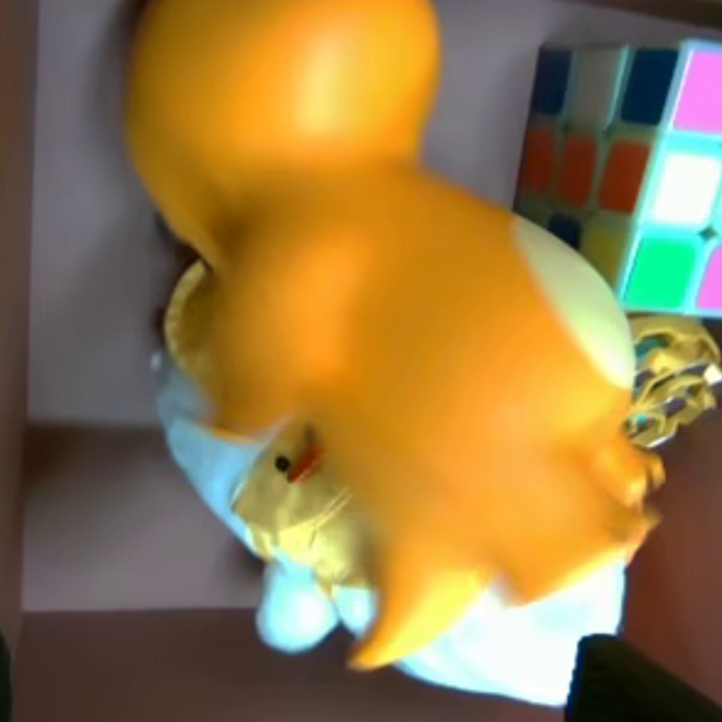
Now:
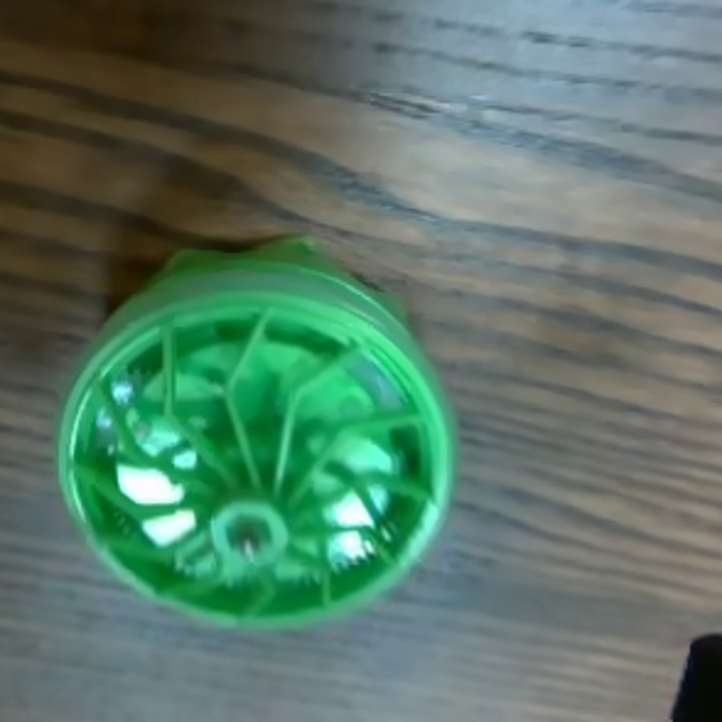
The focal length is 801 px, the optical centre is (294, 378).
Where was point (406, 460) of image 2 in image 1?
out of view
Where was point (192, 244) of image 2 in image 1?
out of view
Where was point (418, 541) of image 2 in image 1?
out of view
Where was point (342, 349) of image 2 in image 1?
out of view
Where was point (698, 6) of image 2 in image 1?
out of view
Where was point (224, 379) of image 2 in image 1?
out of view
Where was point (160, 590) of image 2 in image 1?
out of view
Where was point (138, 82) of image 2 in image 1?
out of view
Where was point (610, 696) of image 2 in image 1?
out of view
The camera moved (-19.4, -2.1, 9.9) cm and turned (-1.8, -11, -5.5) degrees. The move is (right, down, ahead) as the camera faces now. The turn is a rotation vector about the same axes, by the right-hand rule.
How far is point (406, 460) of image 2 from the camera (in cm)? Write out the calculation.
In image 1: out of view, so can't triangulate
Depth by eye ≈ 9.9 cm
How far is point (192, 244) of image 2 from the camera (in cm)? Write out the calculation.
In image 1: out of view, so can't triangulate
Depth by eye ≈ 11.2 cm
